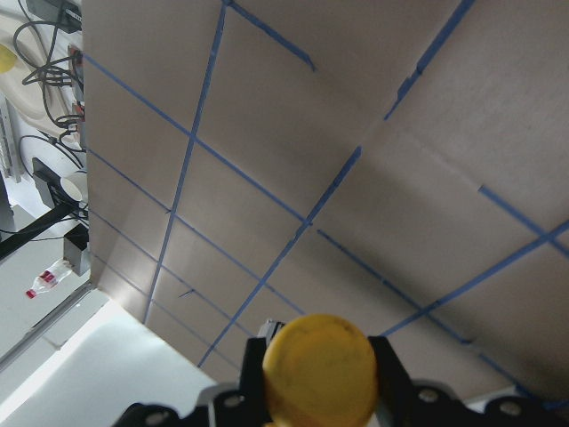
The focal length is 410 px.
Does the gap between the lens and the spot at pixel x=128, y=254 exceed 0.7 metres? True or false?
True
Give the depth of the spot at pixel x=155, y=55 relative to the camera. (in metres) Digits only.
0.623
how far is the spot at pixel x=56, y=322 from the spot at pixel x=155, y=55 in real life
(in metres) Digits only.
1.072
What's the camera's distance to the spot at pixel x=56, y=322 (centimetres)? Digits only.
133.2
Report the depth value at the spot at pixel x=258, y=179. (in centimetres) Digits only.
68.0
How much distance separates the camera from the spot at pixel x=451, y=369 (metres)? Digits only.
0.737
